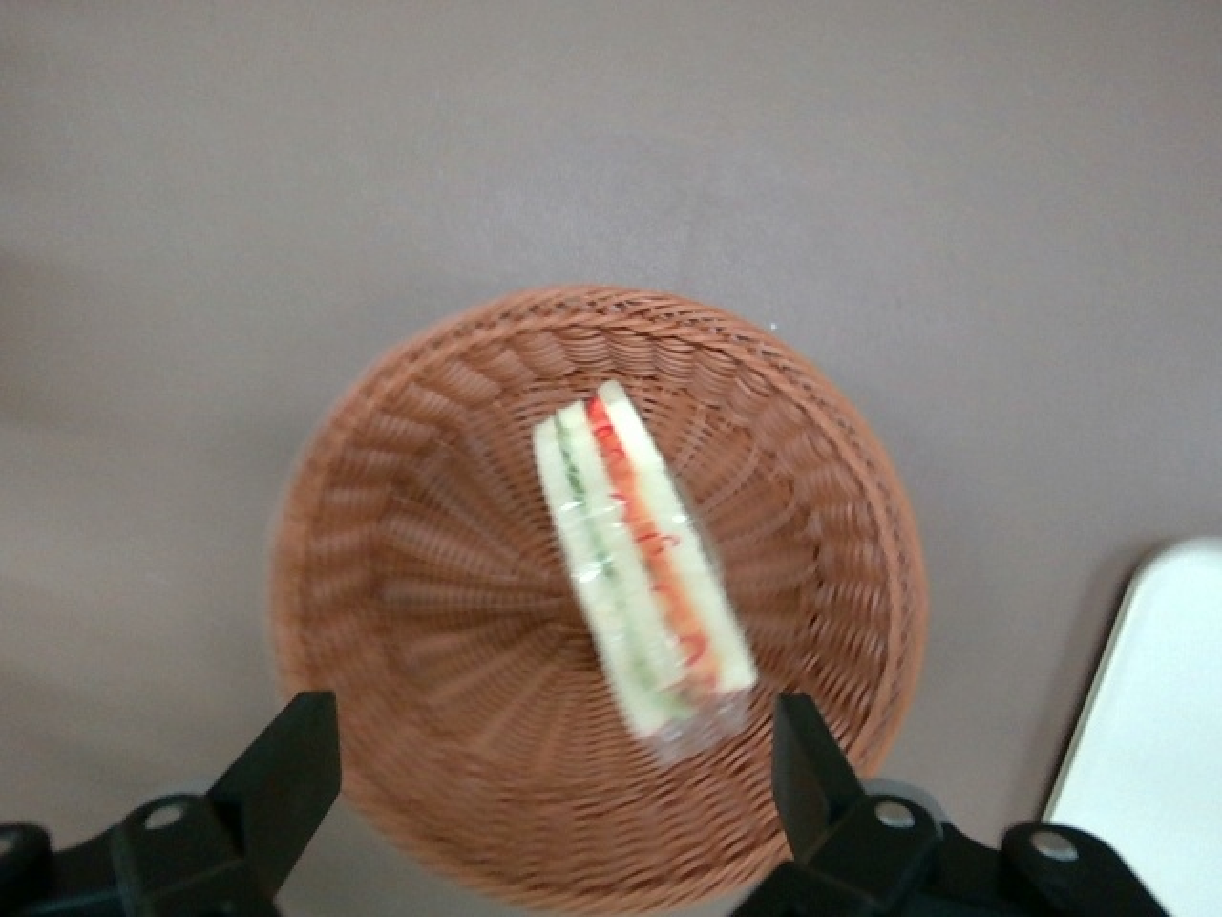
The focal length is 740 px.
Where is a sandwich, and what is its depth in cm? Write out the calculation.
Location: (640, 566)
Edge pixels: (579, 599), (702, 546)
Size in pixels = √((702 − 579)² + (599 − 546)²) = 134 px
Real size ≈ 5.1 cm
Distance = focal length × real size / size in pixels = 740 × 5.1 / 134 = 28.2 cm
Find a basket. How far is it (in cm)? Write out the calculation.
Location: (401, 533)
Edge pixels: (370, 817), (821, 376)
Size in pixels = √((821 − 370)² + (817 − 376)²) = 631 px
Real size ≈ 28.6 cm
Distance = focal length × real size / size in pixels = 740 × 28.6 / 631 = 33.5 cm
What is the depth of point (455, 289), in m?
0.362
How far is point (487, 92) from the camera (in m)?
0.348
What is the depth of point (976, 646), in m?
0.383
